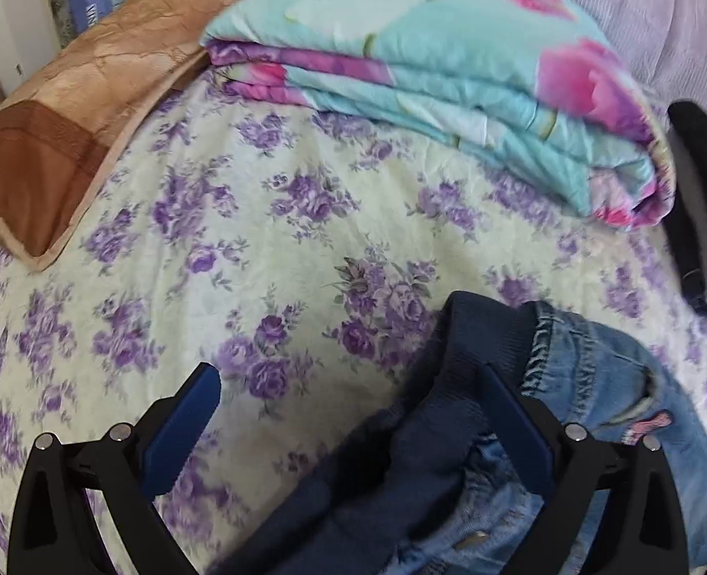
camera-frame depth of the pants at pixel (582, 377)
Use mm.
111
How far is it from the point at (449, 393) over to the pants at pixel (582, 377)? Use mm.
65
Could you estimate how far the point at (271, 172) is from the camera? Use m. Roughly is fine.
0.20
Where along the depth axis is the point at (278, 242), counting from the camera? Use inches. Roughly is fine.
7
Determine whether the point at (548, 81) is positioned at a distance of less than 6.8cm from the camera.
no
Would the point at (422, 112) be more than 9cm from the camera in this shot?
yes
